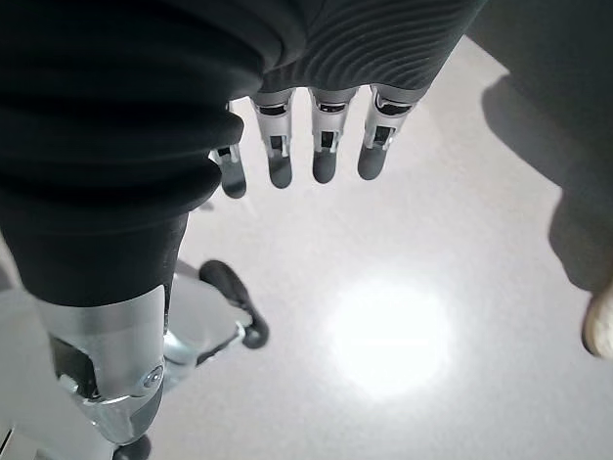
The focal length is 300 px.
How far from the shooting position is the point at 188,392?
1.915 feet

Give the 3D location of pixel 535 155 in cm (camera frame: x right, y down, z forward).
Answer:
(52.1, -17.0, 68.9)

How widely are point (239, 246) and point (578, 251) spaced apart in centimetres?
73.3

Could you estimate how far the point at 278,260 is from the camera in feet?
2.069

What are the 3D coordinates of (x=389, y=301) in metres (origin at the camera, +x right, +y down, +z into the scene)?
(0.174, 0.151, 0.623)

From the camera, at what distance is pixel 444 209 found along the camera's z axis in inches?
26.00

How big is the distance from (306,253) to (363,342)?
21.4 cm

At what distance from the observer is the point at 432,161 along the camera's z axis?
0.679 m

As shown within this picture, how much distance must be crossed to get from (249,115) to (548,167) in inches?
27.11

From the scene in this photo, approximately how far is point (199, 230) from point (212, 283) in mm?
121

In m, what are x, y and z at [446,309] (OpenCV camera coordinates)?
(0.291, 0.166, 0.624)

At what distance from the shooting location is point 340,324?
612 millimetres

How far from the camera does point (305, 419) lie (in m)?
0.580

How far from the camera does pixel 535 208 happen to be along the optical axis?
0.668 m

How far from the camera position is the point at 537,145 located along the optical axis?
694mm

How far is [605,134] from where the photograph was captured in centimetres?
70.3

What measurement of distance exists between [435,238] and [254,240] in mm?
389

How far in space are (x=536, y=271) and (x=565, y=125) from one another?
1.168 feet
